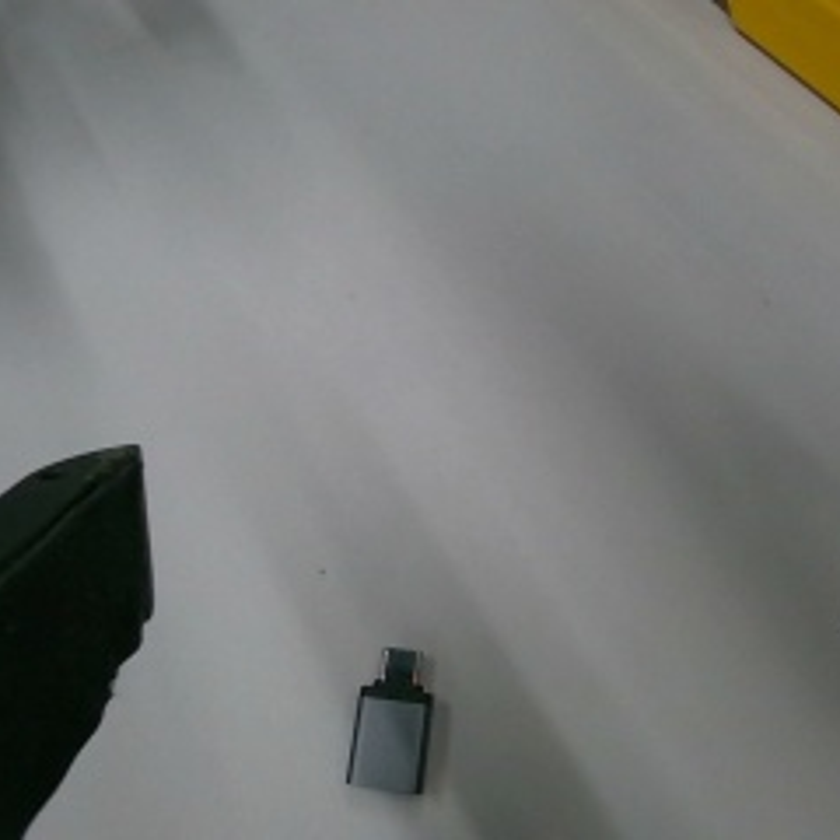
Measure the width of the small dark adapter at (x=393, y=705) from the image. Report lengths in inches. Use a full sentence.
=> Edge to edge, the small dark adapter at (x=393, y=705) spans 0.5 in.
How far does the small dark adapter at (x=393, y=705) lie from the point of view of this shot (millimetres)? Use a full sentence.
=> From where the picture was taken, the small dark adapter at (x=393, y=705) is about 147 mm away.
